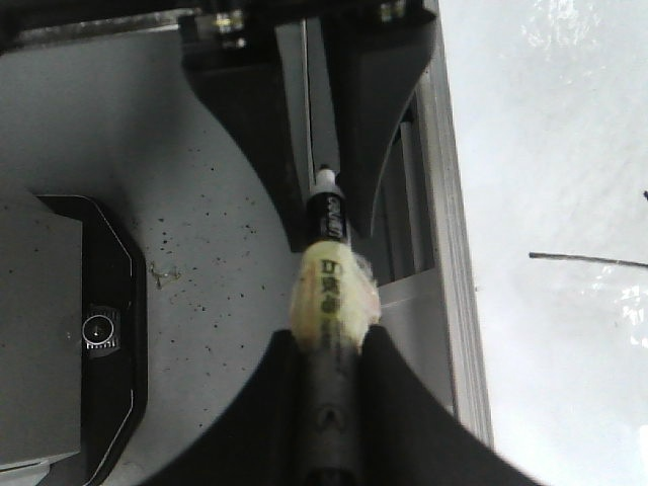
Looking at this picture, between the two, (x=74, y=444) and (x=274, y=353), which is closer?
(x=274, y=353)

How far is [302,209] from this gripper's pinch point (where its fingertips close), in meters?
0.053

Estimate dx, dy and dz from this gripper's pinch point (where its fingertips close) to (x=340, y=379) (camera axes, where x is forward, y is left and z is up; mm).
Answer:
(-14, -2, 1)

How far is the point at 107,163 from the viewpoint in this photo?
103.8cm

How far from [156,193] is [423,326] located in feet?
2.603

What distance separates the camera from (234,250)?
3.523 ft

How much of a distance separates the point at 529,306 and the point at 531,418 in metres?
0.059

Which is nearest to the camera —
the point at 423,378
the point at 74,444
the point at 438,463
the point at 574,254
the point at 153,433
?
the point at 438,463

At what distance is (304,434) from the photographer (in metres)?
0.095

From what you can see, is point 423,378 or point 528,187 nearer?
point 528,187

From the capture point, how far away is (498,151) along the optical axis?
0.970 feet

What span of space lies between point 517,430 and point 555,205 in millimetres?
123

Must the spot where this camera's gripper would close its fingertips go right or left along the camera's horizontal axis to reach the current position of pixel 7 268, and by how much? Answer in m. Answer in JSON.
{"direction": "left", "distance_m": 0.391}

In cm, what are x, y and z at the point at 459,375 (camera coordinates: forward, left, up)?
(28.7, -7.5, -8.2)

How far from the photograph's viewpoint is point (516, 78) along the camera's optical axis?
295 millimetres

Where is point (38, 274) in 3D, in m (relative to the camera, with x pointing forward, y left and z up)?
(0.675, 0.390, -0.057)

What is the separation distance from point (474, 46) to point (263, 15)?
9.42 inches

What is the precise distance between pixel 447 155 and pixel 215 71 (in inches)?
8.81

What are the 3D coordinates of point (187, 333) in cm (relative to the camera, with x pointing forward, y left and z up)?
(100.9, 28.5, -20.5)

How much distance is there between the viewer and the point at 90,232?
873 mm

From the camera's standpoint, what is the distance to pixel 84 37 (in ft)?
0.396

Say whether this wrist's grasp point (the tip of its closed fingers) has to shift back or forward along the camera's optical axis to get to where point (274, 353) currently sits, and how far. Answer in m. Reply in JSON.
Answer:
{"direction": "back", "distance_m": 0.018}

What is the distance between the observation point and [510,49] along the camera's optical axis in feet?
0.983

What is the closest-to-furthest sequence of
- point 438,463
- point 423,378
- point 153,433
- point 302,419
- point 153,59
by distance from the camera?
point 438,463 < point 302,419 < point 423,378 < point 153,433 < point 153,59

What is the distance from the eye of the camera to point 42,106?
40.45 inches

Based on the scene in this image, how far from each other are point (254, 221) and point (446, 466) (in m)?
1.056

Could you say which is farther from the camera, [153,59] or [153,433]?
[153,59]
